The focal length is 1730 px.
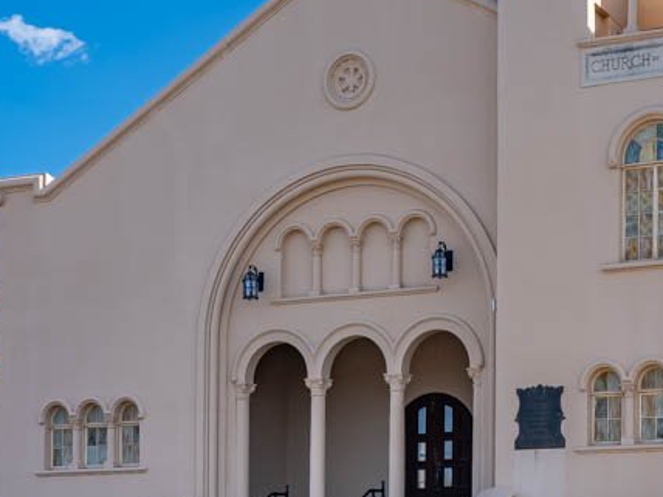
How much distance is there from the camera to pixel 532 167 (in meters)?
24.2

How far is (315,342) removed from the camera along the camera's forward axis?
1081 inches

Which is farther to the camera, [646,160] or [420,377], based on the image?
[420,377]

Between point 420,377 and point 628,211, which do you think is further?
point 420,377

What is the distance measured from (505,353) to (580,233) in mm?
1988

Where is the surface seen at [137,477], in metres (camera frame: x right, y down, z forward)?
(-3.14, 3.72, 28.55)

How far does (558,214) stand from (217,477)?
7.63m

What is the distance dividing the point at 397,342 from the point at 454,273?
1.42m

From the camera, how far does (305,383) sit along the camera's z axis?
28.1 metres

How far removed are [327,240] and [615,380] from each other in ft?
20.3

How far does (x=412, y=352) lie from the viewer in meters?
26.8

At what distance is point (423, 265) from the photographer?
1051 inches

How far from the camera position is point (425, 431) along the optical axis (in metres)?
27.9

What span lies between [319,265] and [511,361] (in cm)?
473

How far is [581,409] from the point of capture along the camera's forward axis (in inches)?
918

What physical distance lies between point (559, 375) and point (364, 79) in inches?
246

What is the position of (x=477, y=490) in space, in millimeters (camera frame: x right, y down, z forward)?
(2152, 3557, 25477)

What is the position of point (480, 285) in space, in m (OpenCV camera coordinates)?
(2.24, 0.56, 25.91)

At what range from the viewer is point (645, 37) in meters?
23.5

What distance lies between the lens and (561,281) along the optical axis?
77.9 feet

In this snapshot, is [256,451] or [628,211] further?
[256,451]
